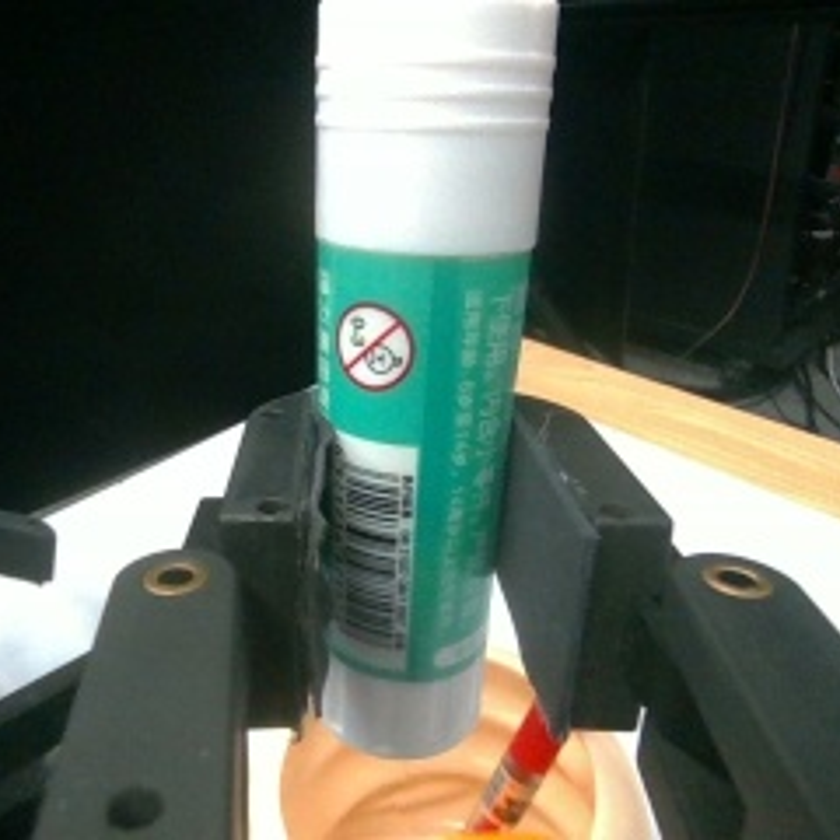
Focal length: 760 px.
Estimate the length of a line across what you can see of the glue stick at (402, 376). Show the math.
Real size ≈ 2.3 cm
Endpoints: (319, 373), (511, 381)
Size in the image = √((511 − 319)² + (381 − 373)²) = 192 px
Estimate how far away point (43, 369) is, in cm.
93.2
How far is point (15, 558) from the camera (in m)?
0.29
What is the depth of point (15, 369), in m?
0.91
